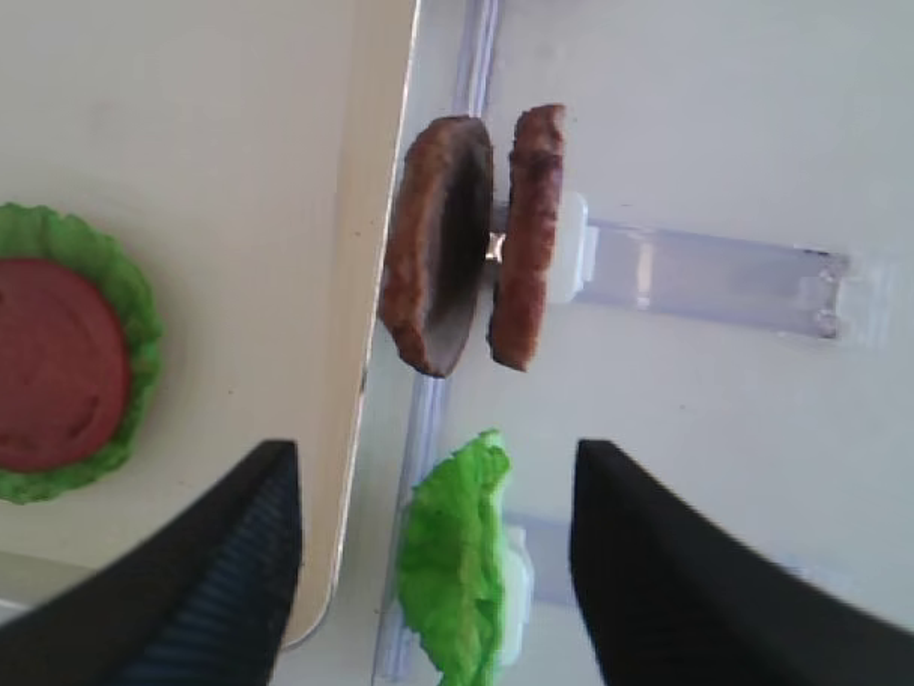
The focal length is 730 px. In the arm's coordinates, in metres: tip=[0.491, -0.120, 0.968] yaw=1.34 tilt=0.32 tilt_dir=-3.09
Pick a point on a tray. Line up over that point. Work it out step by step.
Tray: pixel (167, 121)
Where the gripper would land: (472, 366)
Gap right in the picture ≈ -0.128 m
Gap up in the picture ≈ 0.100 m
Picture right, in the arm's axes = (cos(yaw), sin(yaw)) = (cos(1.34), sin(1.34)) = (0.229, 0.973)
Picture up, in the arm's axes = (-sin(yaw), cos(yaw)) = (-0.973, 0.229)
Move = gap right × picture right + gap up × picture up = -0.128 × (0.229, 0.973) + 0.100 × (-0.973, 0.229) = (-0.127, -0.102) m
Goal = tip + move = (0.491, -0.120) + (-0.127, -0.102) = (0.364, -0.222) m
Distance to move = √((-0.127)² + (-0.102)²) = 0.163 m
Lined up already (within 0.02 m)? 0.163 ≥ 0.02, so no
